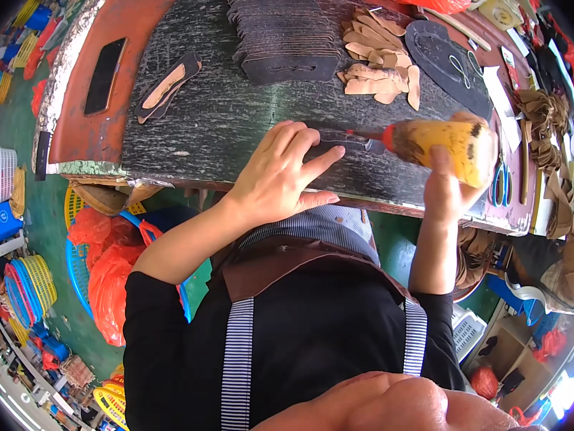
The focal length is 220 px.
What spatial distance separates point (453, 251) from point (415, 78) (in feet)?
0.886

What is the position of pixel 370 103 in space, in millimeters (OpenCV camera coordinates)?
(118, -159, 269)

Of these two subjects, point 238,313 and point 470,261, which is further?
point 470,261

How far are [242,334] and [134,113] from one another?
0.336 meters

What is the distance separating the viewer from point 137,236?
0.543 m

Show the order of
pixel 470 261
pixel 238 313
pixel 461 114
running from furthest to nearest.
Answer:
pixel 470 261 → pixel 238 313 → pixel 461 114

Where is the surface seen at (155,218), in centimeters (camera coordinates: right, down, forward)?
(-74.6, 1.4, 109.6)

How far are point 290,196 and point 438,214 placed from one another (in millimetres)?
165

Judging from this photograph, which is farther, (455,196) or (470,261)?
(470,261)

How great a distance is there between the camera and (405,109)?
27.0 centimetres

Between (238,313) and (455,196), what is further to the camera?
(238,313)

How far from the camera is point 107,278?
17.92 inches

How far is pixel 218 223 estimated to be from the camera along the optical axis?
26.2 cm

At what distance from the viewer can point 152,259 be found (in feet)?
0.859

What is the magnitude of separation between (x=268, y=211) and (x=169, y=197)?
96.7cm

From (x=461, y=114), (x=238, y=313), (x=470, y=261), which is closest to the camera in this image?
(x=461, y=114)

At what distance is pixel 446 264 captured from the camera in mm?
246

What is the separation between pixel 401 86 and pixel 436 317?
333mm

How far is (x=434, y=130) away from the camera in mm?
138

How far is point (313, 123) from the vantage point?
27.3cm

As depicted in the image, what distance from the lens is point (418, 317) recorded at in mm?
183

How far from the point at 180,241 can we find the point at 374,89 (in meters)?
0.335

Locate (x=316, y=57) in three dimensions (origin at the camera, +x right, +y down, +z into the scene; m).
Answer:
(0.039, -0.207, 0.235)
